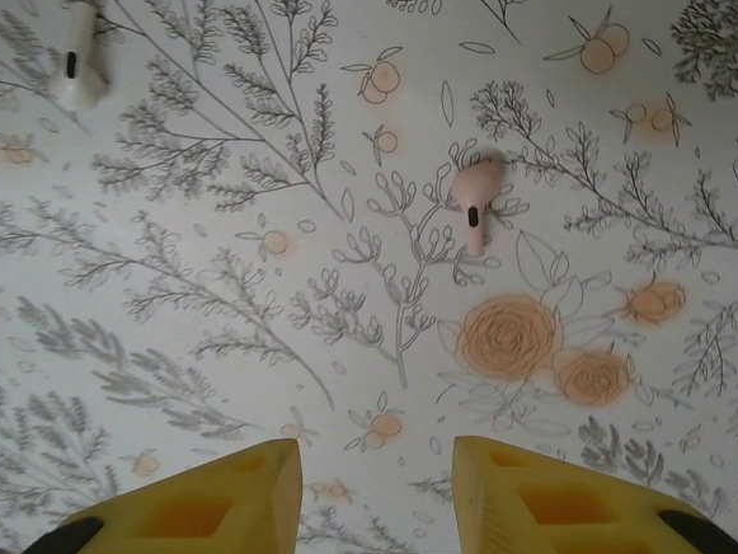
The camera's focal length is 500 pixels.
**Is it the surface at (135, 150) or the matte floral-print table seen at (215, 350) that's farther from the camera?**
matte floral-print table seen at (215, 350)

**Is the surface at (134, 334) nearer to the point the photo was taken from than the surface at (645, 57)? Write 1 for yes and 0 for no.**
0

**What's the distance to the surface at (97, 240) from the camera position (cm)?**
18.7

**Is the surface at (633, 257) out past 30 cm from the camera? Write 1 for yes and 0 for no.**
0

**30 cm — is the surface at (200, 393) closer than that to the camera? Write 1 for yes and 0 for no.**
1

**Is it more than 6 cm from the camera to the surface at (520, 81)? Write 1 for yes and 0 for no.**
1

**How far does the surface at (97, 240) sit from the matte floral-print table seen at (215, 350) (cm)?**
6.2

